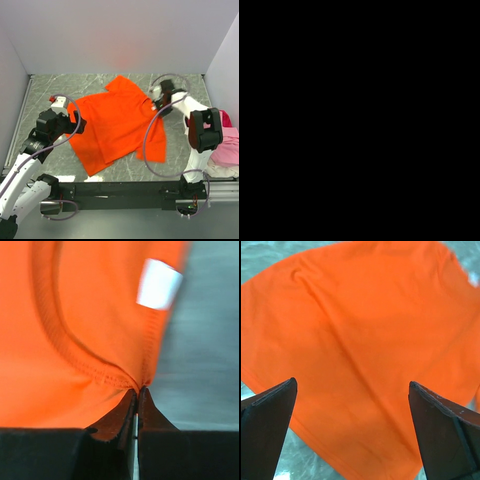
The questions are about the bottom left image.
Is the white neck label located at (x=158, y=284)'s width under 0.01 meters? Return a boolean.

false

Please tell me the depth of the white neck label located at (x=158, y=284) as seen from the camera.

0.137 meters

